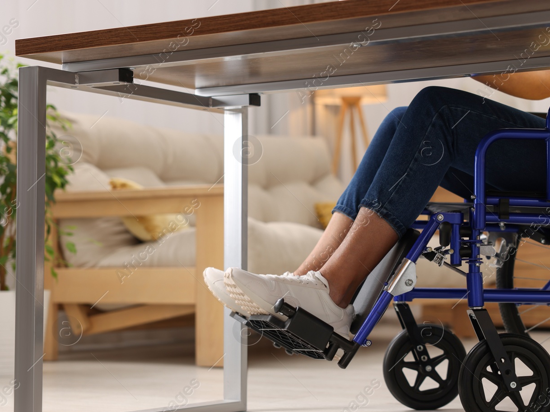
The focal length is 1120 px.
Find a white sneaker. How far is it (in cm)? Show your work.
Pixel: (291, 292)
Edge pixels: (226, 281), (353, 312)
Apparent size = √((353 - 226)² + (312 - 281)²) = 131 px
Physical size ≈ 29.5 cm
Distance = focal length × physical size / apparent size = 1120 × 29.5 / 131 = 252.2 cm
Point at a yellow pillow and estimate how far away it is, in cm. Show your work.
Pixel: (147, 222)
Edge pixels: (110, 185), (169, 234)
Apparent size = √((169 - 110)² + (234 - 185)²) = 77 px
Physical size ≈ 28.6 cm
Distance = focal length × physical size / apparent size = 1120 × 28.6 / 77 = 416.0 cm
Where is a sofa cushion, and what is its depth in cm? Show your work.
Pixel: (181, 249)
Edge pixels: (90, 266), (316, 242)
Apparent size = √((316 - 90)² + (266 - 242)²) = 227 px
Physical size ≈ 80.4 cm
Distance = focal length × physical size / apparent size = 1120 × 80.4 / 227 = 396.7 cm
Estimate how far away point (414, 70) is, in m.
2.698
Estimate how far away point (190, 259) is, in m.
3.975
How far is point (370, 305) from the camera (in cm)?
262.1
